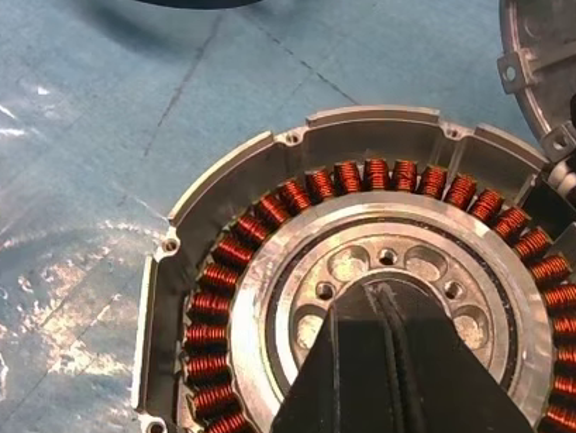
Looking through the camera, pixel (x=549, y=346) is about 104 millimetres away.
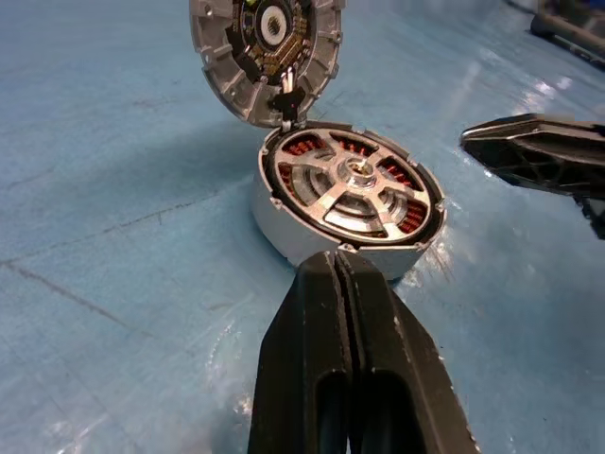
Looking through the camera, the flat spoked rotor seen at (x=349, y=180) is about 180 millimetres away.
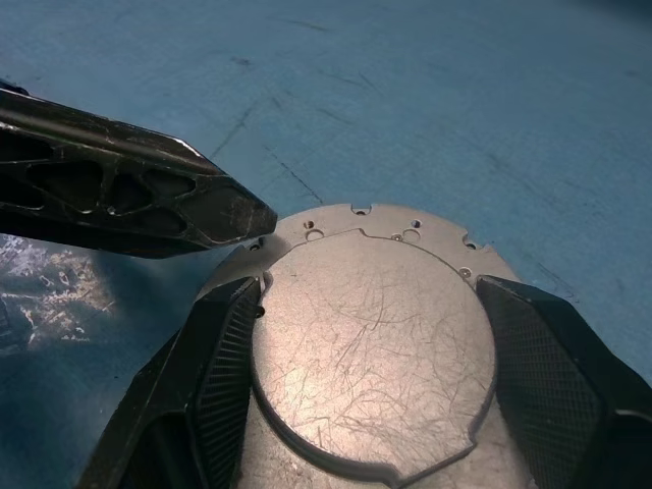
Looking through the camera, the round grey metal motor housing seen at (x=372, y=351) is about 86 millimetres away.
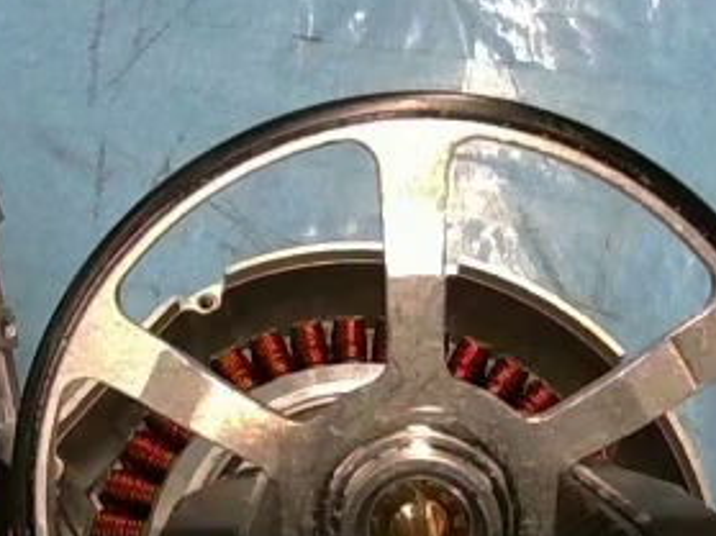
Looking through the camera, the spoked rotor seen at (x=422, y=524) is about 98 millimetres away.
